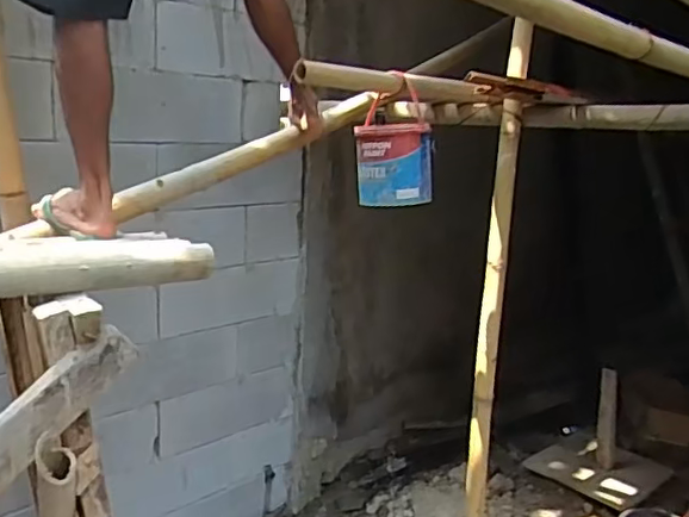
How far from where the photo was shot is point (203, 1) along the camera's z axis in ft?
6.619

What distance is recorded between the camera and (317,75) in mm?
1532

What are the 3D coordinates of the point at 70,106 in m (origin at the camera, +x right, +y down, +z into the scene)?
(-0.496, -0.275, 1.240)

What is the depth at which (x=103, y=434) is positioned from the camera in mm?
2117

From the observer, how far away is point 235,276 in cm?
239.5

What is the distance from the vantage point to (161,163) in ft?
6.847

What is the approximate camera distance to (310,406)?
9.100ft

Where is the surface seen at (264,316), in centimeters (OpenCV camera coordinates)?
(-29.1, 20.9, 247.9)

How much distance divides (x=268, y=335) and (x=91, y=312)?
1.506 meters

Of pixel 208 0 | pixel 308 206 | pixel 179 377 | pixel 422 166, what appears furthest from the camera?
pixel 308 206

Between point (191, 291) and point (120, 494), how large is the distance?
2.273 ft

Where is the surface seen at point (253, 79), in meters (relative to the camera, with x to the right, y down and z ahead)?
(-0.292, -0.575, 2.192)

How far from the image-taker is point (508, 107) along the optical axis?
190.3cm

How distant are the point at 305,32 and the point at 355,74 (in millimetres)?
887

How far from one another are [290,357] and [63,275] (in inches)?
62.52

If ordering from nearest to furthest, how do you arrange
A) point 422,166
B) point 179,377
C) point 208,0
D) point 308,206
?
point 422,166 < point 208,0 < point 179,377 < point 308,206

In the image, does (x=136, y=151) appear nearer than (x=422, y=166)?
No

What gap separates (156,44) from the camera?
199.1cm

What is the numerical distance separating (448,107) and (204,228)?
867 millimetres

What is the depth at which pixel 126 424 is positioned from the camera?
7.121ft

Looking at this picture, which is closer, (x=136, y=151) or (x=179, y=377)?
(x=136, y=151)

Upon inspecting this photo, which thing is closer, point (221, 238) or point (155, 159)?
point (155, 159)

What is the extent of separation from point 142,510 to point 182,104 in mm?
1331
